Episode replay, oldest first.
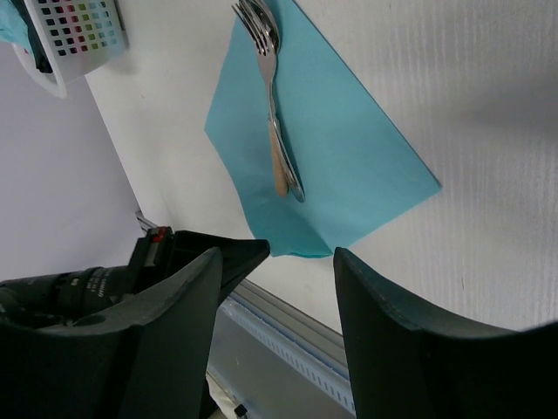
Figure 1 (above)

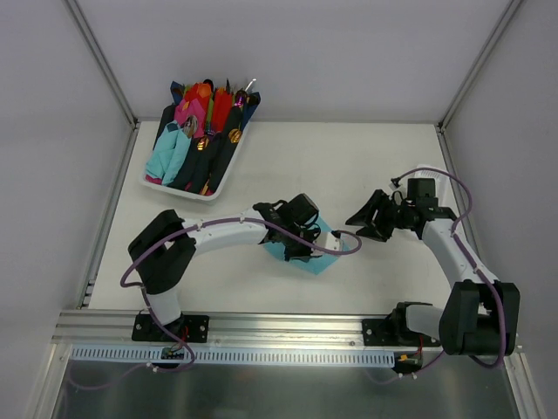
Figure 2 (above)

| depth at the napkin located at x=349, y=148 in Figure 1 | 24.5 cm |
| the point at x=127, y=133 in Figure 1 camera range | 64.2 cm |
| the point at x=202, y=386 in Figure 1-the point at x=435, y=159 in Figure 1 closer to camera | The point at x=202, y=386 in Figure 1 |
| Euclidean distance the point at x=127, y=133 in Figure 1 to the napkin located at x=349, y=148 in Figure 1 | 53.4 cm |
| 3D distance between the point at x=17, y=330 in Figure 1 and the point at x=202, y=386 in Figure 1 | 8.4 cm |
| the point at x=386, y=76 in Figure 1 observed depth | 19.9 cm |
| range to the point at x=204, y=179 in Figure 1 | 45.9 cm |
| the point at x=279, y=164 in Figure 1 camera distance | 30.0 cm |
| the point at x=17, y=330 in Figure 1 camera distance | 3.9 cm |
